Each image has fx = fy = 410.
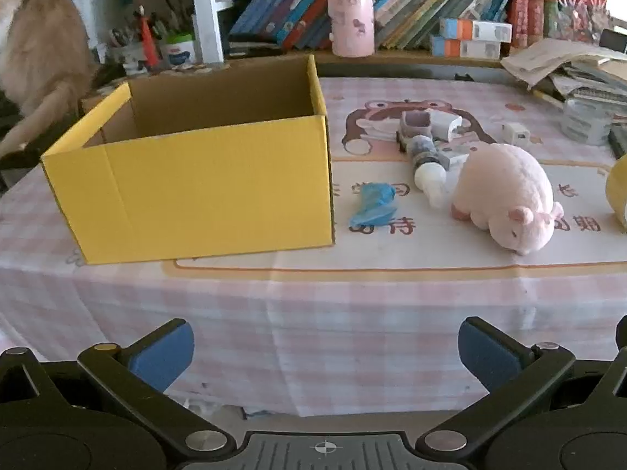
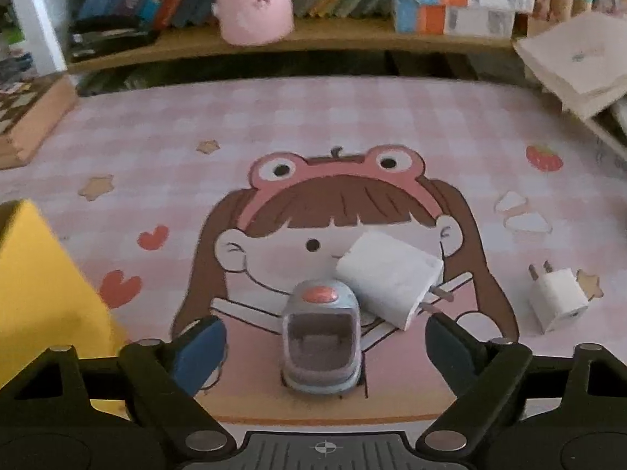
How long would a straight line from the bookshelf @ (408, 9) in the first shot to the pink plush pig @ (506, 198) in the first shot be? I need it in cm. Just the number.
63.8
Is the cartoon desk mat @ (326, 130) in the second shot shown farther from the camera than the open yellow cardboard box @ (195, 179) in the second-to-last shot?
Yes
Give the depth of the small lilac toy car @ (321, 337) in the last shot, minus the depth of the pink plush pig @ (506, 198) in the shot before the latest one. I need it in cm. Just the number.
-12.2
